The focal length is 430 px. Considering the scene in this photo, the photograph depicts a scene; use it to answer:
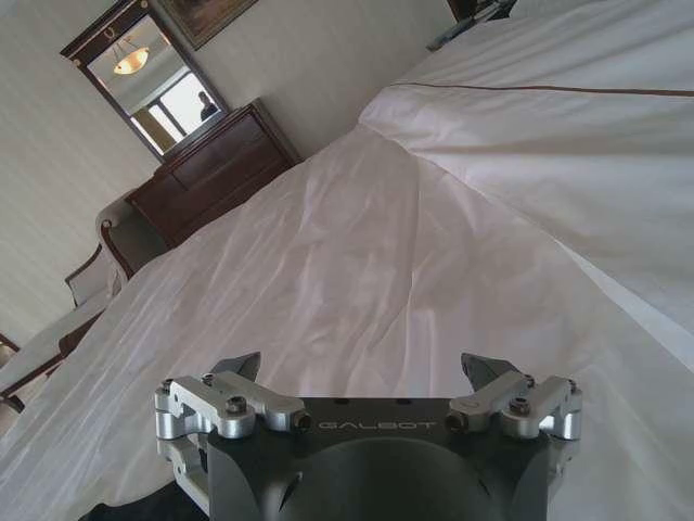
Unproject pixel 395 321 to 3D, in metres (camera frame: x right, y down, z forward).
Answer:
(0.057, 0.064, 0.464)

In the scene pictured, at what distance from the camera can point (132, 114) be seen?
3132 mm

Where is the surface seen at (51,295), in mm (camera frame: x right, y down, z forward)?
(-2561, 284, 3710)

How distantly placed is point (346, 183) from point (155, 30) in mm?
2772

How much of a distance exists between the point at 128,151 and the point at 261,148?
3.829ft

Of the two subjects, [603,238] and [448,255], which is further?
[448,255]

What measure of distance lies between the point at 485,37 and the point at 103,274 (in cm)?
348.6

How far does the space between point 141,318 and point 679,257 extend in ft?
3.66

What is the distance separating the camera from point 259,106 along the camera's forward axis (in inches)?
118.10

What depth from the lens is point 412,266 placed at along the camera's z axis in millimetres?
551

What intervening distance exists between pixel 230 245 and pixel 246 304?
1.421 ft

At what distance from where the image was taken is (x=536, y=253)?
445mm

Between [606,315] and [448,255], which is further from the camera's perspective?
[448,255]

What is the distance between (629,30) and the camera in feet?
1.62

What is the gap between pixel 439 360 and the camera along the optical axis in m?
0.38

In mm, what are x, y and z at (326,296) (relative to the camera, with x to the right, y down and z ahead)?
(-23, 48, 618)

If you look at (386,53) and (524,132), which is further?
(386,53)

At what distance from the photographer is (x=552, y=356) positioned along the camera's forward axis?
33.1cm

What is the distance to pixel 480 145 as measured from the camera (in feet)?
2.00

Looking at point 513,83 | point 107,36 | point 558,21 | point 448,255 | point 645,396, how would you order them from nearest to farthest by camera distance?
point 645,396 → point 448,255 → point 513,83 → point 558,21 → point 107,36

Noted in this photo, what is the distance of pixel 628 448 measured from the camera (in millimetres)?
251

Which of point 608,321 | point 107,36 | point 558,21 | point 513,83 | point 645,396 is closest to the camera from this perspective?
point 645,396

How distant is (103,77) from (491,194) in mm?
3364
